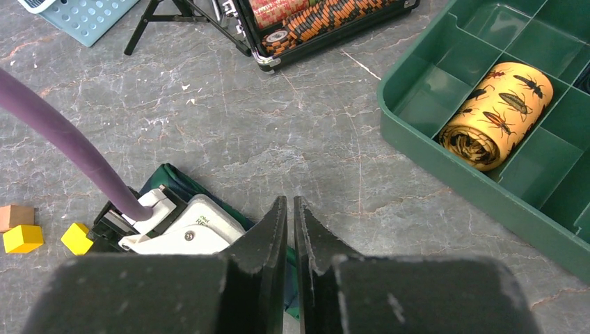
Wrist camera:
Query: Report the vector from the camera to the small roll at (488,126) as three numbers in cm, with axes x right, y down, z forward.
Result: 15.6, -3.3, 23.9
